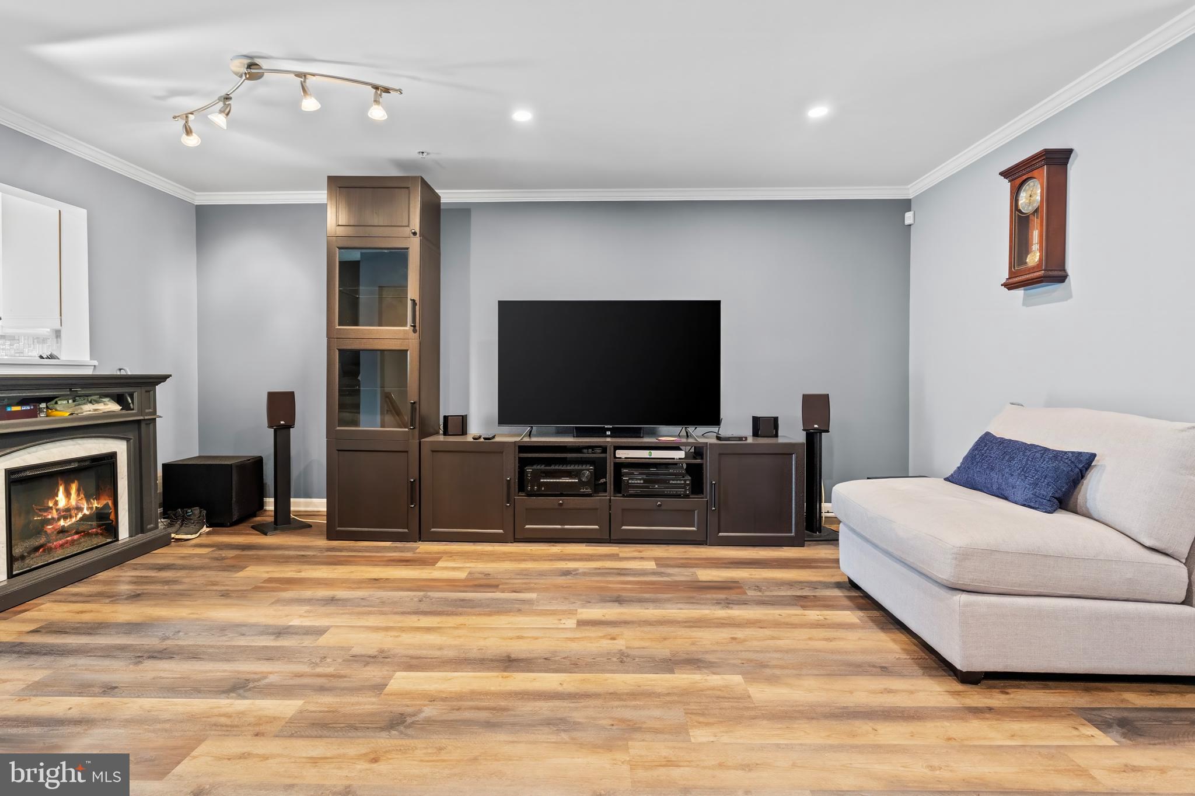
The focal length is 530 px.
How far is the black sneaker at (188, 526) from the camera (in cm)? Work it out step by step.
Edges: (168, 515), (206, 515)
True span across the view: about 24.9 cm
Apparent span = 206 - 168 = 38 px
Depth = focal length * true span / apparent span = 530 * 24.9 / 38 = 347.3 cm
